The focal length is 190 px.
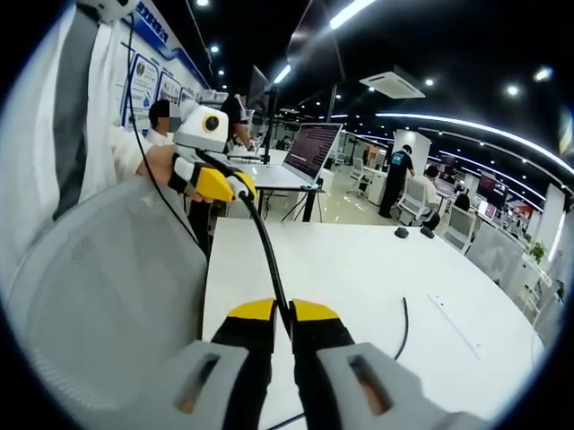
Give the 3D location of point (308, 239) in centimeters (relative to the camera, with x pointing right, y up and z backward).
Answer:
(7.0, -7.8, -61.5)

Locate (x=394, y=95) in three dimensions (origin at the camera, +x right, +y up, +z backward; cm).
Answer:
(214.6, 240.9, -274.4)

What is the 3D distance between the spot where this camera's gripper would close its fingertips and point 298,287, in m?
0.297

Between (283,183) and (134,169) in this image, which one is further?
(283,183)

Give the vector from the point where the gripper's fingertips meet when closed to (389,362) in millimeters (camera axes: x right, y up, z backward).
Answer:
(32, 10, 82)

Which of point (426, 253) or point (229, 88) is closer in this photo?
point (426, 253)

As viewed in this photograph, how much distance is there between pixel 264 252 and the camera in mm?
504

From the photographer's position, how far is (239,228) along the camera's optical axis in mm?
594

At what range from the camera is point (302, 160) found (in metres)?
0.757

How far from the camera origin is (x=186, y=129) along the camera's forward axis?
19.8cm

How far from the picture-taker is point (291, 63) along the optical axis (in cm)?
73.1

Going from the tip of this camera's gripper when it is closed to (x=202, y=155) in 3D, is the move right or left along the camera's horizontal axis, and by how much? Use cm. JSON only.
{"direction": "left", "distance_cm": 11.2}

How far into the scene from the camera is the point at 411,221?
2646mm

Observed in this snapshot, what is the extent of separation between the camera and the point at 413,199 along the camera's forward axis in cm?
241.3

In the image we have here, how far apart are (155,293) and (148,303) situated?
0.078ft

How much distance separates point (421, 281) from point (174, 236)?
688mm

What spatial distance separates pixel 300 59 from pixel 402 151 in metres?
3.132

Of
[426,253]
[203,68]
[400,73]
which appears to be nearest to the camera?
[426,253]

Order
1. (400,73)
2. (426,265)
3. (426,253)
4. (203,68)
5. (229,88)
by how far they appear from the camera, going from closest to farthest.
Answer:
(426,265) → (426,253) → (400,73) → (203,68) → (229,88)

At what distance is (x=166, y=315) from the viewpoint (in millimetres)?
221

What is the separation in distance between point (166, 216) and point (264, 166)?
0.614 m

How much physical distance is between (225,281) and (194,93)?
4293mm

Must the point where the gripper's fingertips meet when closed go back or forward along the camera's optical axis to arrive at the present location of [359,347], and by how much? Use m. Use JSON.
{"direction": "back", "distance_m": 0.071}

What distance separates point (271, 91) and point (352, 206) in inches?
112.38

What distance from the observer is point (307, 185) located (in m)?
0.643

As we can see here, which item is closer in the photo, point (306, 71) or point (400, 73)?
point (306, 71)

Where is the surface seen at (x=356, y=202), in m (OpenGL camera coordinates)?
(1.602, 0.318, -4.124)
